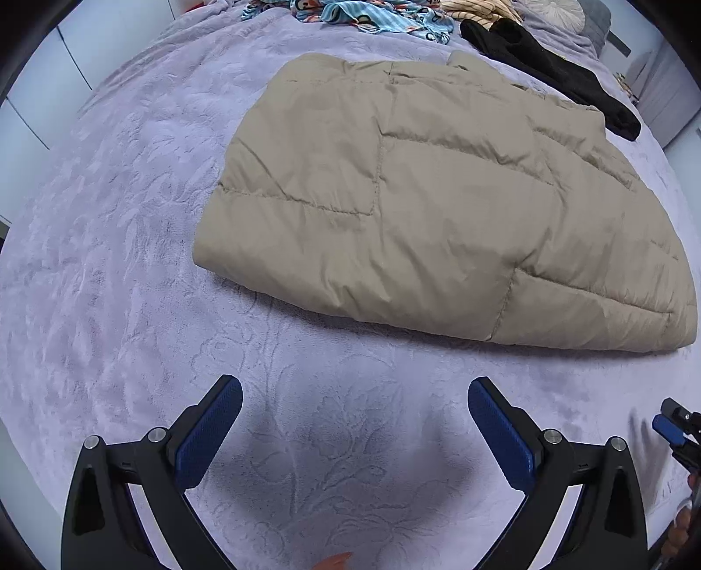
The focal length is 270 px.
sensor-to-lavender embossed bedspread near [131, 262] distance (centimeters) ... 17.5
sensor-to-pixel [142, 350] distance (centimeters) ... 15.2
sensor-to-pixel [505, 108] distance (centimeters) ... 14.4
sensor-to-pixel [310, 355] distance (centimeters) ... 16.5
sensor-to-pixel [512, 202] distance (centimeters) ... 12.6
